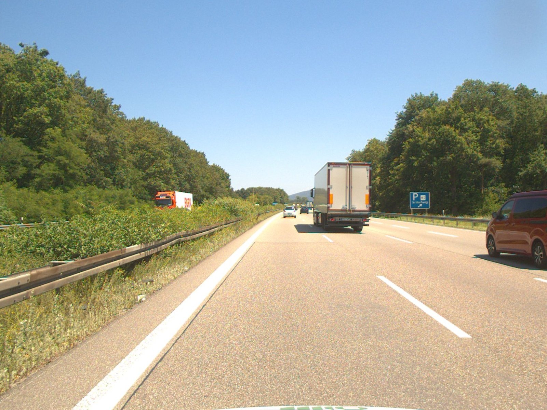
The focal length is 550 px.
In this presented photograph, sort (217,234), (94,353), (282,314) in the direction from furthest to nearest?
(217,234)
(282,314)
(94,353)

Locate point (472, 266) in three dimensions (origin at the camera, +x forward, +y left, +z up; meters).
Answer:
(14.31, -5.24, -1.54)

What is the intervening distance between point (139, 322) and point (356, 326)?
9.29 feet

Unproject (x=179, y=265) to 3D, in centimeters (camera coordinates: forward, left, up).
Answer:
(1326, 224, -138)

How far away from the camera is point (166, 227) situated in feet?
44.7

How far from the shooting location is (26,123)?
73.9 metres

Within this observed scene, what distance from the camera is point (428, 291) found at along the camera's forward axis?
33.0ft

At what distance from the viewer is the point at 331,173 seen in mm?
30853

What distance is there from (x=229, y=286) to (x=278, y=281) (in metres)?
1.25

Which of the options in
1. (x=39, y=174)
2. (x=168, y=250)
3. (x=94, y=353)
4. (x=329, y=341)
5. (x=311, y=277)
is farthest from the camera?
(x=39, y=174)

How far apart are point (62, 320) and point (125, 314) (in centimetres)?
186

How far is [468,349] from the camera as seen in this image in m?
5.90

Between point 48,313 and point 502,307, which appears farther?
point 502,307

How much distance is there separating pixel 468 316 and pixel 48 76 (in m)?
78.3

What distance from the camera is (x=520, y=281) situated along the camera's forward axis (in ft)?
37.6

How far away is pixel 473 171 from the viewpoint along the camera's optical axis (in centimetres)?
7819

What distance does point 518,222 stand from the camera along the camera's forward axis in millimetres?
15677

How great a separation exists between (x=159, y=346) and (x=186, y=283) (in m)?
4.81

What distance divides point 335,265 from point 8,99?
234ft

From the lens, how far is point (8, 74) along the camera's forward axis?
236ft

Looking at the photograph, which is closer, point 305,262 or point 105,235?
point 105,235

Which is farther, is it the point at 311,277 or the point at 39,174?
the point at 39,174

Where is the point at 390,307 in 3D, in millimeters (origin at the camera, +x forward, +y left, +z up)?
(8312, -1779, -1486)
